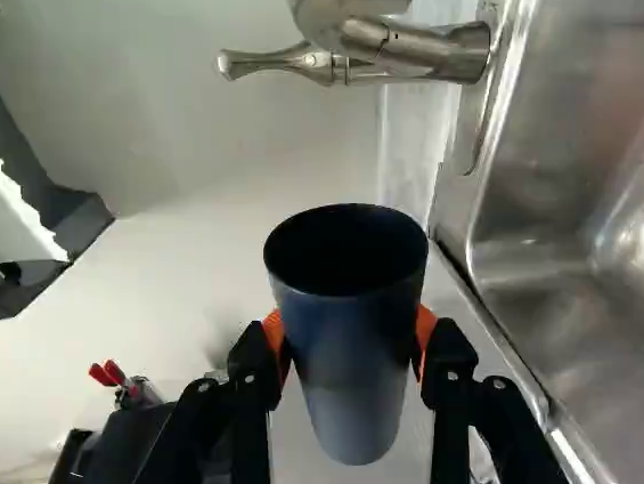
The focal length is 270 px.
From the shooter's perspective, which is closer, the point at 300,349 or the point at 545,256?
the point at 300,349

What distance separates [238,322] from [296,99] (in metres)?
0.48

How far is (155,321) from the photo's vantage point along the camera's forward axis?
615 mm

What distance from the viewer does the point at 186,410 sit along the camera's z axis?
0.362 feet

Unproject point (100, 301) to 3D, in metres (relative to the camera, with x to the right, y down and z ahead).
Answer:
(-0.435, 0.120, 0.572)

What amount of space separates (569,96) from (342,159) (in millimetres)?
292

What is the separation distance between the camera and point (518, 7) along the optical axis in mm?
239

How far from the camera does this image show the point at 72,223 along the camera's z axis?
39.5 centimetres

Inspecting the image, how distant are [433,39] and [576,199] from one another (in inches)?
10.60

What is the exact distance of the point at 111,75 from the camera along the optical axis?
374 mm

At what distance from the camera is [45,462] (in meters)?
0.91

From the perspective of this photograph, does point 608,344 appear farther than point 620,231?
No

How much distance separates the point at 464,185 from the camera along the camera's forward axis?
36.1 cm

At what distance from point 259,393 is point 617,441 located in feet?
1.05

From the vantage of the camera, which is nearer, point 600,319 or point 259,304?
point 600,319

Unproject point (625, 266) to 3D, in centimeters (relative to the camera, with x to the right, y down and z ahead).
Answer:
(39.8, 3.1, 31.3)

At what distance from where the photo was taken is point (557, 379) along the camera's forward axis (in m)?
0.25
